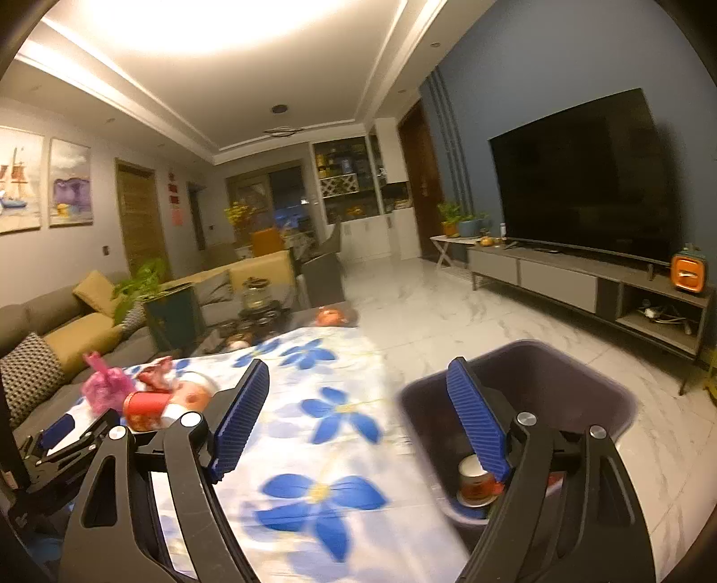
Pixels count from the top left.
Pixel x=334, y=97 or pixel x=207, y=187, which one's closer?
pixel x=334, y=97

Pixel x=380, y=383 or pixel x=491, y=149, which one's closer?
pixel x=380, y=383

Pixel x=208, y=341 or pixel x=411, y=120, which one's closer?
pixel x=208, y=341

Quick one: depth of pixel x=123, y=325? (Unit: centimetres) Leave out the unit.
138

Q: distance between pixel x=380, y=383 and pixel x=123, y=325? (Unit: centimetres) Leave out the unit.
193

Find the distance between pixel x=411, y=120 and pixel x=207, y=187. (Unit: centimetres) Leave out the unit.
378

